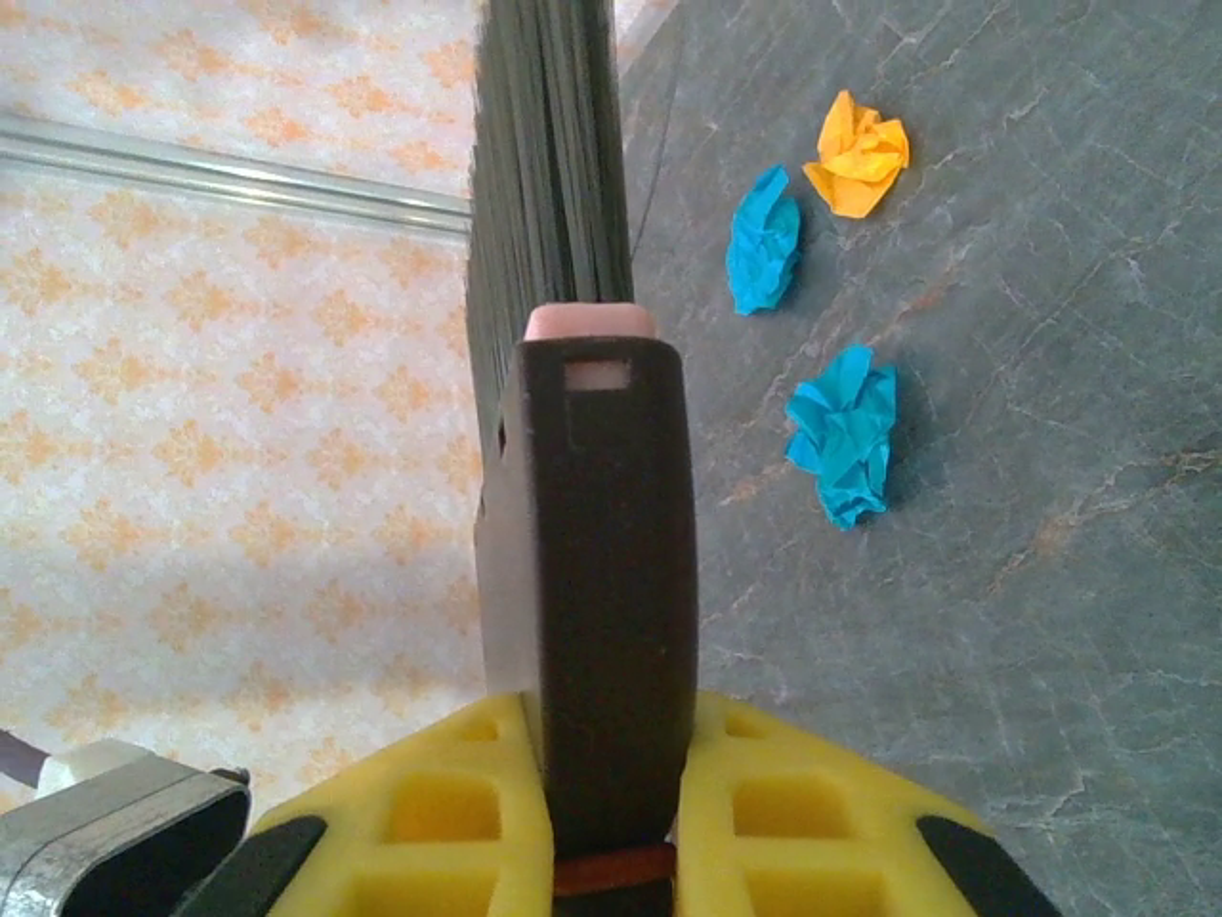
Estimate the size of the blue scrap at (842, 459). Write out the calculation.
Actual size ~ 7.1 cm
Edges: (842, 354), (842, 528)
Size in the image = 528 - 354 = 174 px
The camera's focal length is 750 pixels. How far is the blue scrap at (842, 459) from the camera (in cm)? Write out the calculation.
Distance = focal length * actual size / size in the image = 750 * 7.1 / 174 = 30.6 cm
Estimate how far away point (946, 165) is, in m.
0.276
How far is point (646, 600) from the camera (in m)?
0.067
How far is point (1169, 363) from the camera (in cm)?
20.6
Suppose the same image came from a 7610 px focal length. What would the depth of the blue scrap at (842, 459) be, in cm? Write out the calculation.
Distance = focal length * actual size / size in the image = 7610 * 7.1 / 174 = 310.5 cm
